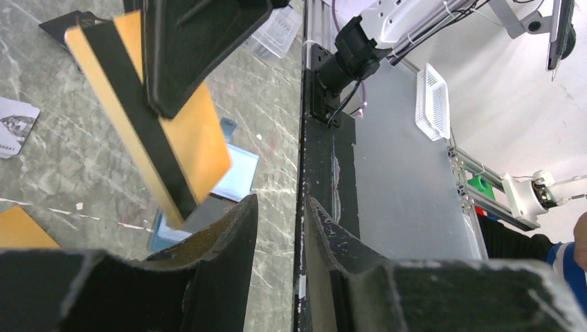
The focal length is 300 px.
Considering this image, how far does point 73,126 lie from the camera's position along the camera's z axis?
31.1 centimetres

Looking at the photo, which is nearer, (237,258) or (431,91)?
(237,258)

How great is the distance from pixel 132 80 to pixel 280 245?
1.074 feet

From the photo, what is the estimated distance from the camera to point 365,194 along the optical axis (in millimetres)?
547

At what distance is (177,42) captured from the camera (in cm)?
11.7

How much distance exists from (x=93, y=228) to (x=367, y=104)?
0.573 m

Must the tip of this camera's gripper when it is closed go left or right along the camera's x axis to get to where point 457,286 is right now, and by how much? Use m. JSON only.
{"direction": "right", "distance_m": 0.024}

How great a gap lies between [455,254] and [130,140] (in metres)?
0.713

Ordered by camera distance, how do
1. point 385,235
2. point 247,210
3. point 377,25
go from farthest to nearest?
point 385,235
point 377,25
point 247,210

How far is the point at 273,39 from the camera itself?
50.7 cm

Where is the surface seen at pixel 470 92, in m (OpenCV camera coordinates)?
(0.765, -0.325, 1.275)

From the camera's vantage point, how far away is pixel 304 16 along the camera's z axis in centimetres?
68.2

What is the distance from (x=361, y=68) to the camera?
20.38 inches

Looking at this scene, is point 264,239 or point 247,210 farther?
point 264,239

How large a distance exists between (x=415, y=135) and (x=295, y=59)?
1.248 ft

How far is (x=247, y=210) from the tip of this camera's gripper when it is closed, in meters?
0.033

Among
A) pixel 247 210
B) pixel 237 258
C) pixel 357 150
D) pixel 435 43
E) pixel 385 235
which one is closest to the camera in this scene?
pixel 237 258

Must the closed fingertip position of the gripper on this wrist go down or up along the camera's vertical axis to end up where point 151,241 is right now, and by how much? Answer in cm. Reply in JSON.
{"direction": "down", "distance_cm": 5.8}

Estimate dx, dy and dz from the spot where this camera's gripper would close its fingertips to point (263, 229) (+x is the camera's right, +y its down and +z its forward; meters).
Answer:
(-0.033, 0.064, 0.248)

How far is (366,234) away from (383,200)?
9.9 centimetres

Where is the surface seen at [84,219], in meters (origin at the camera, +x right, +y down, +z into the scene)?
(-0.201, 0.050, 0.285)

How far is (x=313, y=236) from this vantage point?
9.7 cm

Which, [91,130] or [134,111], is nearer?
[134,111]

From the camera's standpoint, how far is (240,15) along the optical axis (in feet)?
0.473

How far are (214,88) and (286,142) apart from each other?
0.446ft

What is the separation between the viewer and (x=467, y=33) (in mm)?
1015

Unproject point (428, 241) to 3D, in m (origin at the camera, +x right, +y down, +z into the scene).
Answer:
(0.279, 0.150, 0.610)
